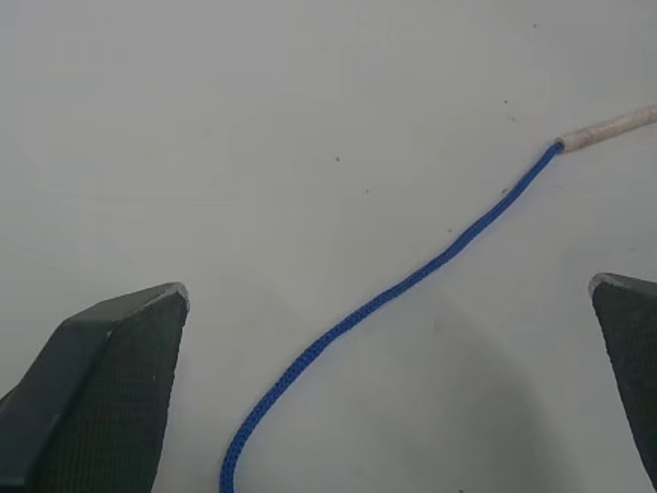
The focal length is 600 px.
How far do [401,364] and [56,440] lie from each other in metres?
0.080

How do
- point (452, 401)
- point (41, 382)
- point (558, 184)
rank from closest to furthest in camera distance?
1. point (41, 382)
2. point (452, 401)
3. point (558, 184)

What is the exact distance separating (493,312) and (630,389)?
4.7 cm

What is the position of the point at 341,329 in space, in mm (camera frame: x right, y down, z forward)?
(3, 18, 127)

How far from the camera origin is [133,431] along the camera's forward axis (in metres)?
0.077

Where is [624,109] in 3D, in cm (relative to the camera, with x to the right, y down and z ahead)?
(9.4, -4.4, 18.6)

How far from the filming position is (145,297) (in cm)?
9.0

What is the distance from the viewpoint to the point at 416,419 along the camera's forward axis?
119mm

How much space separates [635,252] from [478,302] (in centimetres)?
4.7

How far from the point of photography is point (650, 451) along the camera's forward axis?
3.28 inches

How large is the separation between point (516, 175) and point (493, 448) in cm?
7.9

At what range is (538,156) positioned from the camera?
16.9cm

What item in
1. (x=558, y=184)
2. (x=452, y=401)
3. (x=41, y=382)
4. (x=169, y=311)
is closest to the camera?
(x=41, y=382)

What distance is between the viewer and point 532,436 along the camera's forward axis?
0.384ft

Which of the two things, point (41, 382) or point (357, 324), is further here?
point (357, 324)

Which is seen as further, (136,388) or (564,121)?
(564,121)

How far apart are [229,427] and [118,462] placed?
1.78 inches

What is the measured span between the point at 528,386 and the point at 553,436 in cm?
1.1

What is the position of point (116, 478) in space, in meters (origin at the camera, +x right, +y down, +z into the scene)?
(-0.026, 0.028, 0.071)

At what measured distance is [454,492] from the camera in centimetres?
11.1

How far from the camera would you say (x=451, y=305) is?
5.34 inches

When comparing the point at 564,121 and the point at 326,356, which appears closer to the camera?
the point at 326,356

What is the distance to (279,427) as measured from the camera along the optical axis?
0.116m
